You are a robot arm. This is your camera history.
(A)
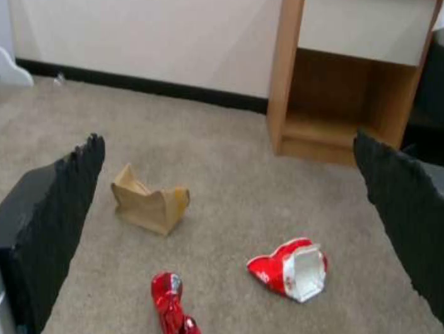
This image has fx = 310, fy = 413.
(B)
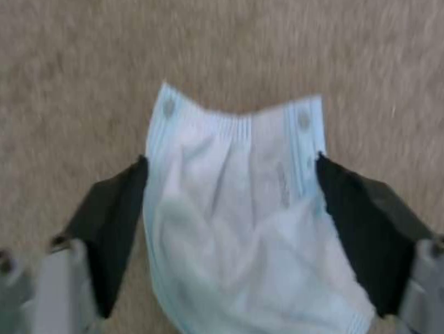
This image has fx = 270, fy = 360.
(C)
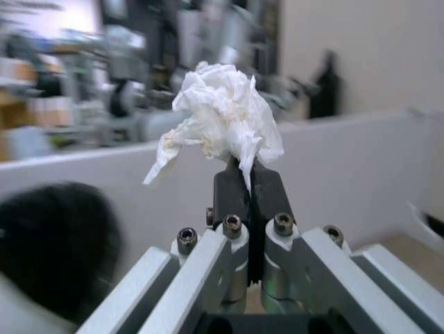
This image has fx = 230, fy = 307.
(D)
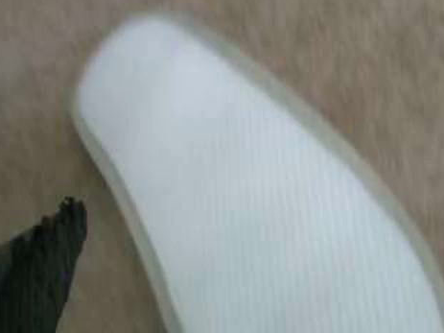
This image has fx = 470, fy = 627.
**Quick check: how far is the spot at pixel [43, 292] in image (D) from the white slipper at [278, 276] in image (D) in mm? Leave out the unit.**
132

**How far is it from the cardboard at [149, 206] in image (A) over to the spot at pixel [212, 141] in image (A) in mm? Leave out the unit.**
457

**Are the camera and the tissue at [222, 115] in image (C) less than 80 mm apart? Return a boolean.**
false

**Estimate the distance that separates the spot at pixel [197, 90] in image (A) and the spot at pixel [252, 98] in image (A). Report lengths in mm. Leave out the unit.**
244

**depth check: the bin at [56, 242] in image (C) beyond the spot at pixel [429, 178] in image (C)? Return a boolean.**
false

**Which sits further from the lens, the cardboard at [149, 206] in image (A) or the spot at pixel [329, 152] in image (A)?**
spot at pixel [329, 152] in image (A)

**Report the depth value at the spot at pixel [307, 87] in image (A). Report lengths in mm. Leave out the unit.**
1286

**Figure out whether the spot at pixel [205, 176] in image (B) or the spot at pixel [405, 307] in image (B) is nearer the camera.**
spot at pixel [405, 307] in image (B)

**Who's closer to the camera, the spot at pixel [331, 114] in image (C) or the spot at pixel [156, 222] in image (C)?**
spot at pixel [156, 222] in image (C)

